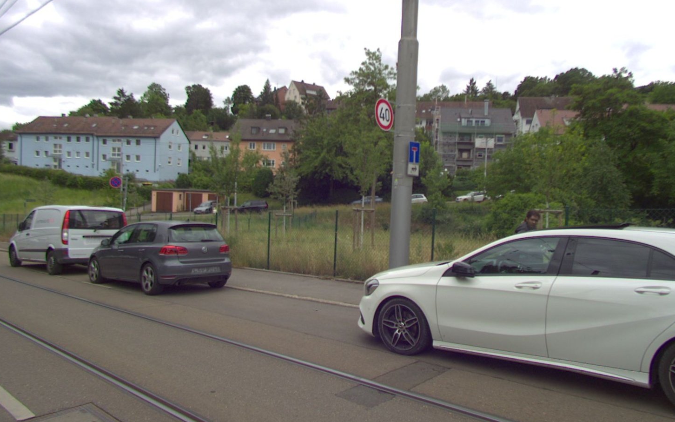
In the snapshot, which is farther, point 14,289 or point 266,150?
point 266,150

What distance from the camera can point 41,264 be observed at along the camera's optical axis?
1299 centimetres

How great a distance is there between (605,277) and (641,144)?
171 feet

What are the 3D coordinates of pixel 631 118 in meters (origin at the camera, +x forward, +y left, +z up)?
(40.89, -25.87, 7.92)

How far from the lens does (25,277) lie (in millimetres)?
12295

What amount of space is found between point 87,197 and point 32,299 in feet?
221

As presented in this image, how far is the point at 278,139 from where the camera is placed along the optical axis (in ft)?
256

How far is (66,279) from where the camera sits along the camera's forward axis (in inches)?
468

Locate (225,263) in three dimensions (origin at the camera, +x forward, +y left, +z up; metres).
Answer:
(9.78, 2.37, -1.07)

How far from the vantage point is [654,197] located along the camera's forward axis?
48439mm

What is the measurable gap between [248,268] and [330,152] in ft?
139

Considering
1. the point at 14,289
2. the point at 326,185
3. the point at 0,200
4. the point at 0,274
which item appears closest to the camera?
the point at 14,289

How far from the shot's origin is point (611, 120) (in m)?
42.8

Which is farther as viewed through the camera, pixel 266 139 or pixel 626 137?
pixel 266 139

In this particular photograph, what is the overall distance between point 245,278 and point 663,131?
141ft

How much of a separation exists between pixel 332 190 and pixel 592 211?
101 feet

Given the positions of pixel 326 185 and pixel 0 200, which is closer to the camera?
pixel 326 185

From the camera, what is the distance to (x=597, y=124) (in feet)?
150

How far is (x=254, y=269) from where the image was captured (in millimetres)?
13284

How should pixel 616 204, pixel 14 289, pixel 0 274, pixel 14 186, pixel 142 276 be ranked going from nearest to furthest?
pixel 142 276 < pixel 14 289 < pixel 0 274 < pixel 616 204 < pixel 14 186

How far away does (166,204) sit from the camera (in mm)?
60688

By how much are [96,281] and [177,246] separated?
3.04m

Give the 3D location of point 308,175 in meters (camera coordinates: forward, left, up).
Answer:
(55.31, 3.48, 4.10)
